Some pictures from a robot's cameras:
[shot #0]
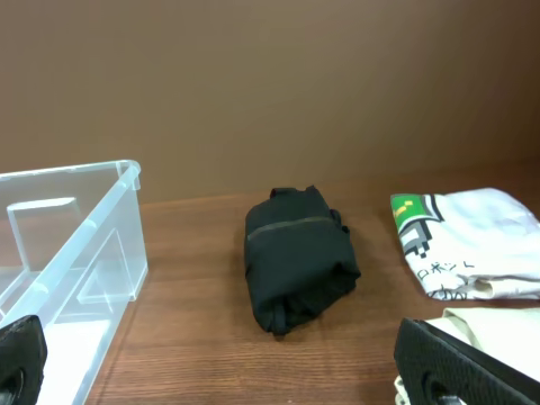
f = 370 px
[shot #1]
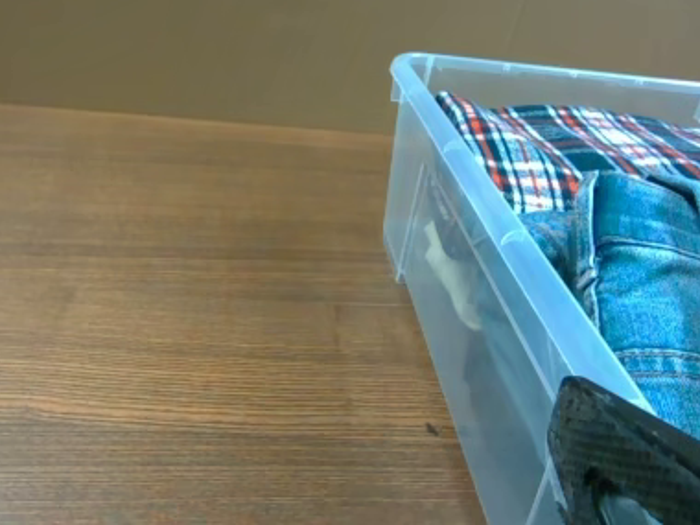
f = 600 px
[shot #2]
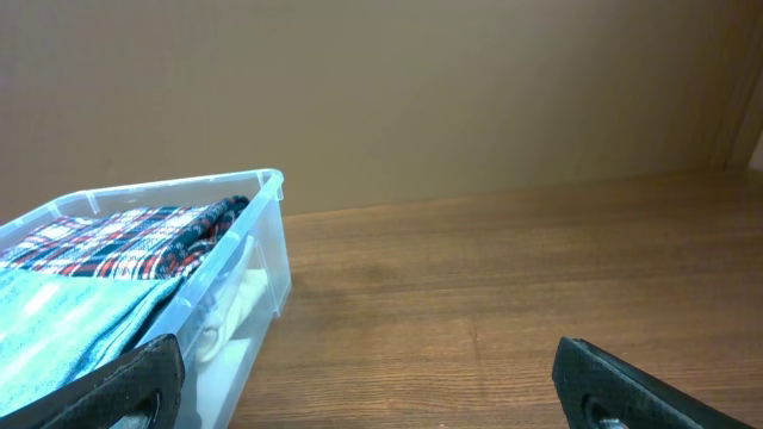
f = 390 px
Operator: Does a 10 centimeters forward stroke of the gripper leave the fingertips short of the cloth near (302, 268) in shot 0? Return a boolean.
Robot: True
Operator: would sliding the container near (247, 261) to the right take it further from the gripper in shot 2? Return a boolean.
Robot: False
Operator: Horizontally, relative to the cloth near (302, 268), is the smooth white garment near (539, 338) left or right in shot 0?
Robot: Right.
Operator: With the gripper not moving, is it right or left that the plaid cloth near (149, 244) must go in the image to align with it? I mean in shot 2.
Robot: Right.
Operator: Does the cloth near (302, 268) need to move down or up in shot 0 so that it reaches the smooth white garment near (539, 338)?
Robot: Down.
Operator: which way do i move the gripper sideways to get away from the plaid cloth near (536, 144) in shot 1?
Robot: Left.
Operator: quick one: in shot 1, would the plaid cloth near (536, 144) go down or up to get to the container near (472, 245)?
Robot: Down.
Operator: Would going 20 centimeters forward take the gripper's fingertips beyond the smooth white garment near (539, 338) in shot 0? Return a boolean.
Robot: True
